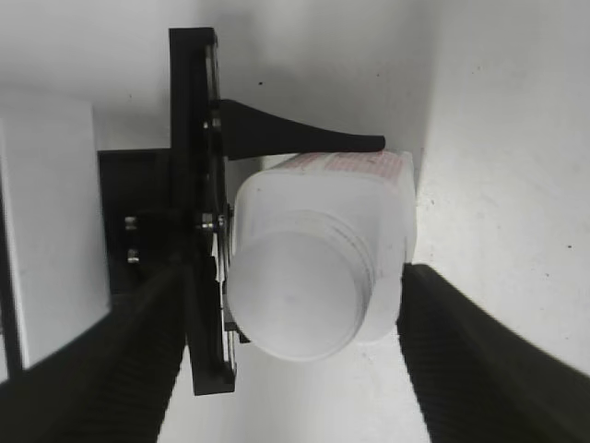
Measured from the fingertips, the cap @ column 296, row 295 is 0.01 m away.
